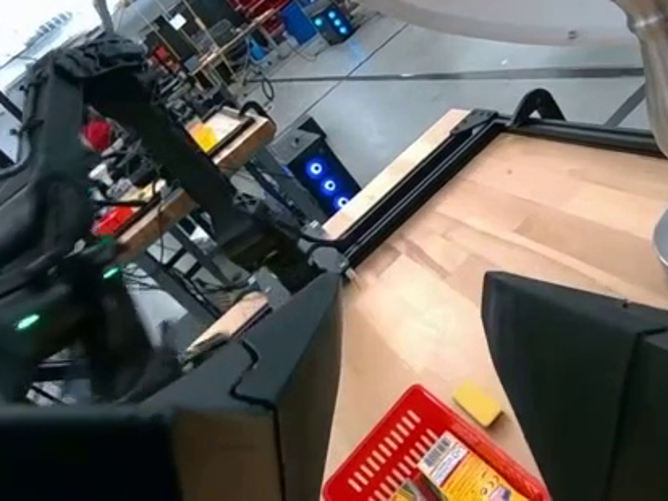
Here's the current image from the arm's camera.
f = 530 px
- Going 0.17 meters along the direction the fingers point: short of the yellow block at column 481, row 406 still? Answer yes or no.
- Yes
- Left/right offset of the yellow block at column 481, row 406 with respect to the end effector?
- Right: 0.083 meters
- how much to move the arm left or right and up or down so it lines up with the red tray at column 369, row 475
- Left: 0.011 meters, down: 0.290 meters
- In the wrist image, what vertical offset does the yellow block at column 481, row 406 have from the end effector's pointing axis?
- Down: 0.258 meters
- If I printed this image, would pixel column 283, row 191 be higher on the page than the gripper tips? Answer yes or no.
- Yes
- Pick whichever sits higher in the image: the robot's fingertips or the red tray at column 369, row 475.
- The robot's fingertips
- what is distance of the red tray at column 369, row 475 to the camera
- Approx. 0.415 meters
